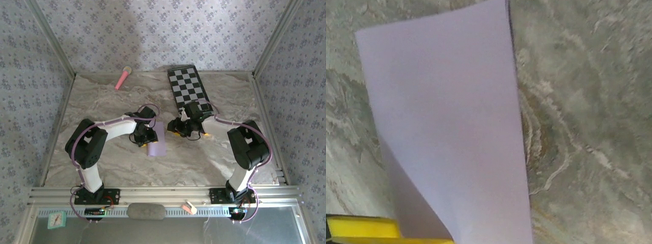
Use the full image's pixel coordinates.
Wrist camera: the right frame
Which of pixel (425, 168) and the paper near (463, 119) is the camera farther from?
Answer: Pixel (425, 168).
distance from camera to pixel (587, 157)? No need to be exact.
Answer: 0.12 m.
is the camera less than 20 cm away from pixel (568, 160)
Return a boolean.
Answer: True
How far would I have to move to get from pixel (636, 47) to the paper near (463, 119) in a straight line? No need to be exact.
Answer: 0.09 m.
